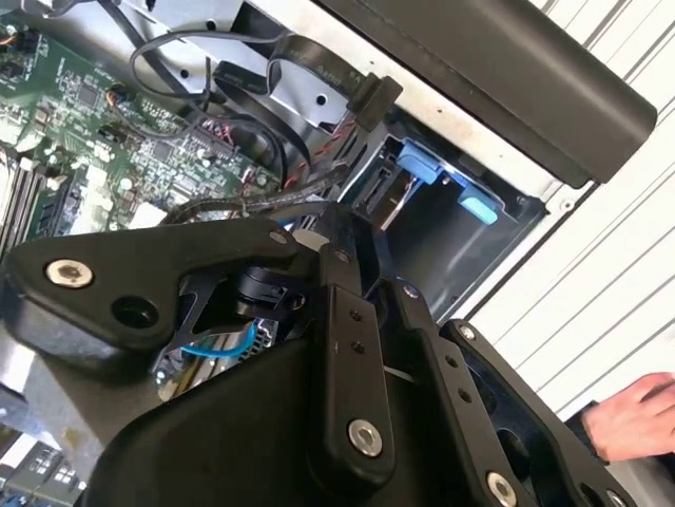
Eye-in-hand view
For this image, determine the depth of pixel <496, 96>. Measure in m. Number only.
0.140
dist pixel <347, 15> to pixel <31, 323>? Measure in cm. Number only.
12.1
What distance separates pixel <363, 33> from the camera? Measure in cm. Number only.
13.5
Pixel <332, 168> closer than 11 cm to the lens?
No
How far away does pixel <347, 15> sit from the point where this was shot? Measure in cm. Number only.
13.1
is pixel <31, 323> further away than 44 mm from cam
Yes
